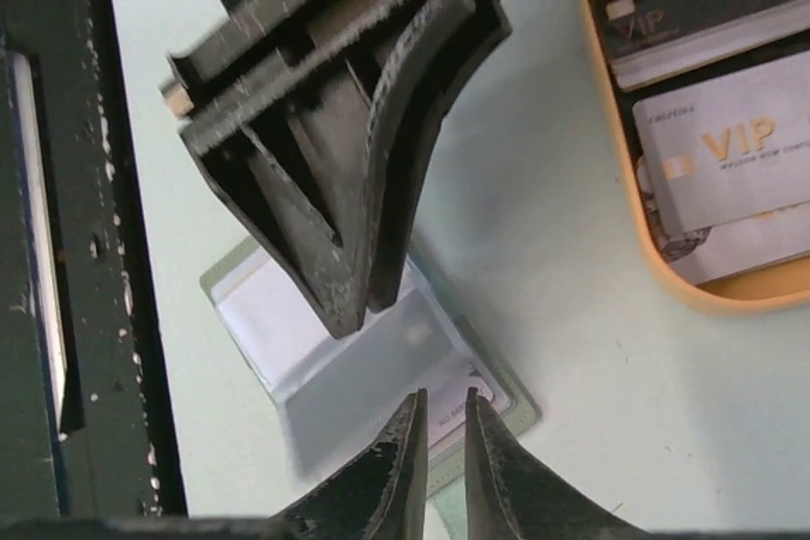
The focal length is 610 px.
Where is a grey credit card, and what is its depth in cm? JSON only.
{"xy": [764, 140], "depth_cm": 23.9}
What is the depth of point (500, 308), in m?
0.279
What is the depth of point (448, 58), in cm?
21.0
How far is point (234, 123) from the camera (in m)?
0.187
